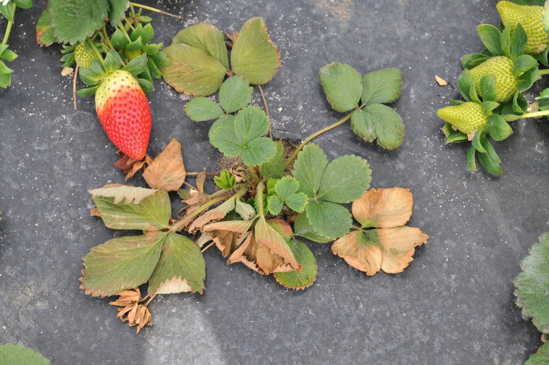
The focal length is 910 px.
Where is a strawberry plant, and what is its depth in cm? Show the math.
Position in the image: (247, 182)
Endpoints: (91, 193), (401, 141)
Size in the image = √((401 − 91)² + (193 − 141)²) = 314 px
Physical size ≈ 17.9 cm
Depth = focal length × physical size / size in the image = 910 × 17.9 / 314 = 51.9 cm
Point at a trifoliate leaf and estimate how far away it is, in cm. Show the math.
Position in the image: (379, 248)
Endpoints: (334, 253), (426, 242)
Size in the image = √((426 − 334)² + (253 − 242)²) = 93 px
Physical size ≈ 5.4 cm
Depth = focal length × physical size / size in the image = 910 × 5.4 / 93 = 52.8 cm
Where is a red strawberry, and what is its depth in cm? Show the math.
Position in the image: (124, 112)
Endpoints: (112, 73), (138, 159)
Size in the image = √((138 − 112)² + (159 − 73)²) = 90 px
Physical size ≈ 5.1 cm
Depth = focal length × physical size / size in the image = 910 × 5.1 / 90 = 51.6 cm
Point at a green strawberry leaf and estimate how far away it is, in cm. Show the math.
Position in the image: (121, 264)
Endpoints: (80, 287), (167, 234)
Size in the image = √((167 − 80)² + (287 − 234)²) = 102 px
Physical size ≈ 5.7 cm
Depth = focal length × physical size / size in the image = 910 × 5.7 / 102 = 50.9 cm
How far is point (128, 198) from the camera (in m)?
0.51
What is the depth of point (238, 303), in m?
0.53
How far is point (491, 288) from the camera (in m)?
0.53
